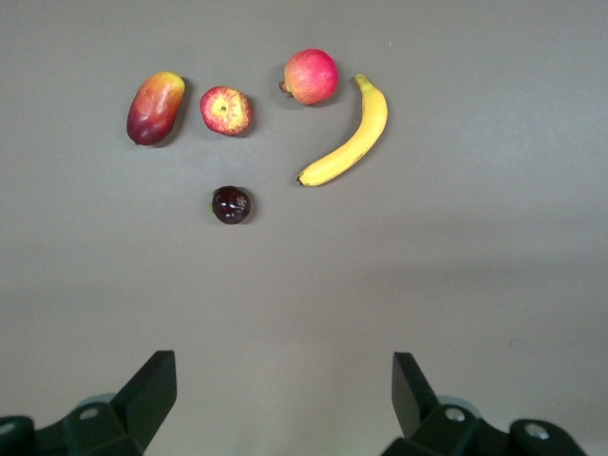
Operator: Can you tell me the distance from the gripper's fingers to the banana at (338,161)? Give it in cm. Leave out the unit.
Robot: 43.3
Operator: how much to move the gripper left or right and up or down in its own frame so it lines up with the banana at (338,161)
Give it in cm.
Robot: right: 5.7, then up: 13.5
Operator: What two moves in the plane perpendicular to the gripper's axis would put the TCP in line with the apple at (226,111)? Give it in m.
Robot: left: 0.107, then up: 0.203
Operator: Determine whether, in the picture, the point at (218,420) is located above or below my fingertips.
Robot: below
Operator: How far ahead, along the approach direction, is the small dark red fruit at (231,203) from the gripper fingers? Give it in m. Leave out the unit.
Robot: 0.407
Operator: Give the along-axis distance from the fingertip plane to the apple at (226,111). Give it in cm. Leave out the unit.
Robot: 38.6
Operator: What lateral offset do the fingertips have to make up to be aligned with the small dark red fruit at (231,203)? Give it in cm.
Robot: left: 10.6
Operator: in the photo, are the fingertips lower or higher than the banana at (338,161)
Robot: lower
